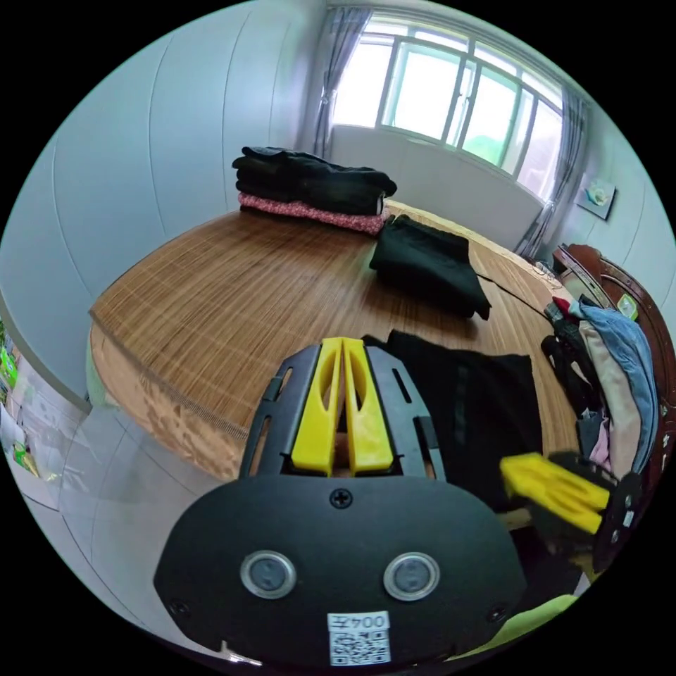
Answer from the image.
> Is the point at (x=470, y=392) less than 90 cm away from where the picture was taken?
yep
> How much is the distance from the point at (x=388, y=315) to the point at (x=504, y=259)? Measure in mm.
1741 mm
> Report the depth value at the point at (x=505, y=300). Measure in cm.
Close to 82.2 cm.
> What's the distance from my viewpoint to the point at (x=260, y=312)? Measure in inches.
Its depth is about 19.9 in.
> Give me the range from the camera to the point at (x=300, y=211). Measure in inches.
I'd say 35.0 in.
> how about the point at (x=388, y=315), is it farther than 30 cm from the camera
yep
